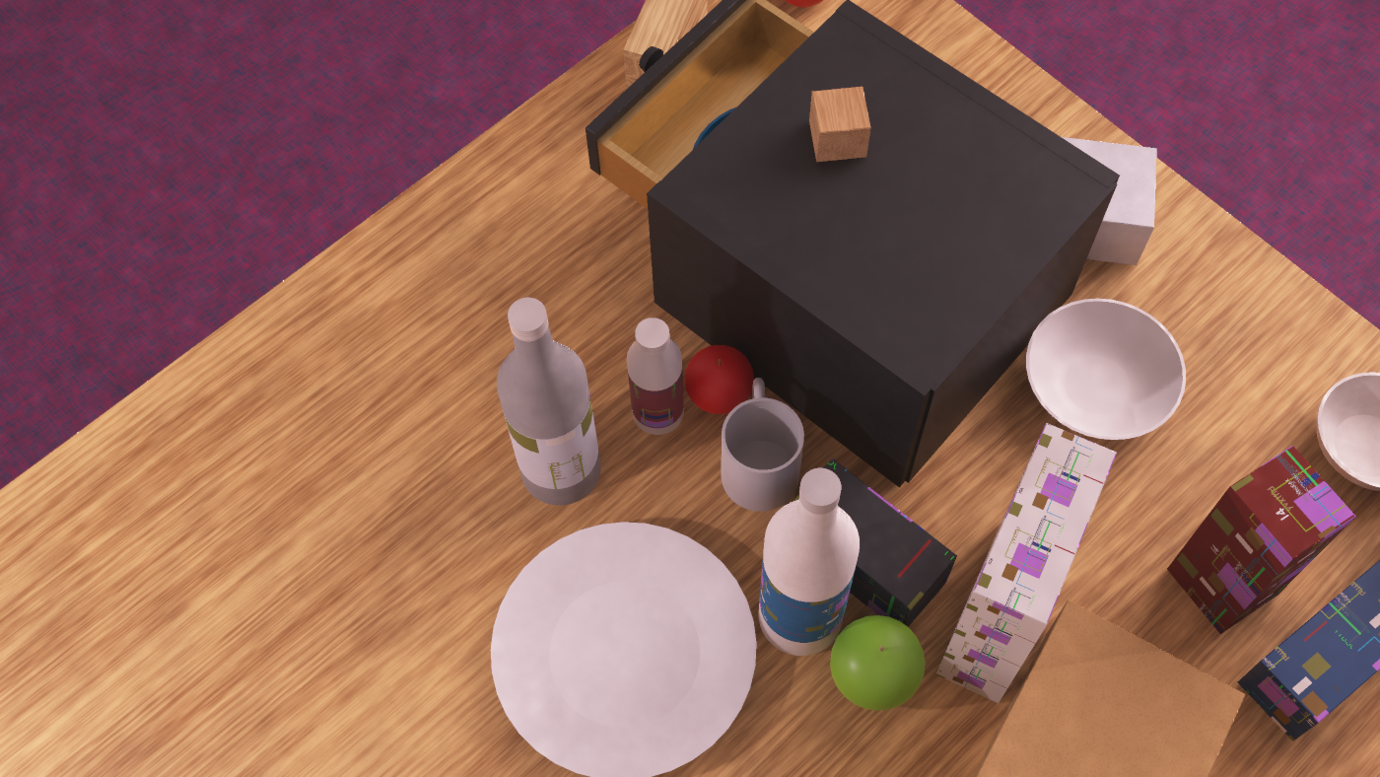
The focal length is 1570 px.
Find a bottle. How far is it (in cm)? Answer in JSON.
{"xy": [548, 410], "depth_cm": 129.9}
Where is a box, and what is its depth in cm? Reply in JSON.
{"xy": [1026, 563], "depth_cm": 120.3}
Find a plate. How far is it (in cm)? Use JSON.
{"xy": [623, 651], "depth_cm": 140.5}
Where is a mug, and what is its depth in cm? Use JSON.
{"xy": [761, 447], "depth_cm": 149.1}
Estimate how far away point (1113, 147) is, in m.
1.55
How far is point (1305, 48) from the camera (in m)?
2.85
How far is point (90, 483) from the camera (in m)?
1.49
